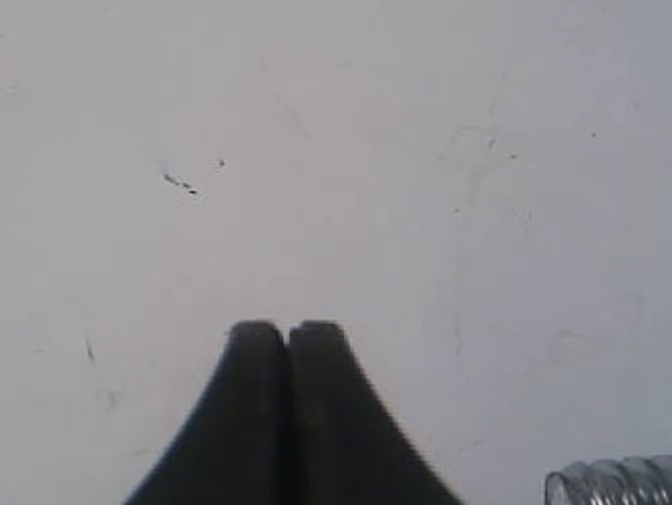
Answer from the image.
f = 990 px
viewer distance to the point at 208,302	27cm
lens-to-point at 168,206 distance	30cm
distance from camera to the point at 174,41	36cm
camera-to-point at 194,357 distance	26cm
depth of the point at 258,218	30cm
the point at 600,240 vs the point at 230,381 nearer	The point at 230,381
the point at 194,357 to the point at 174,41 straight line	14cm
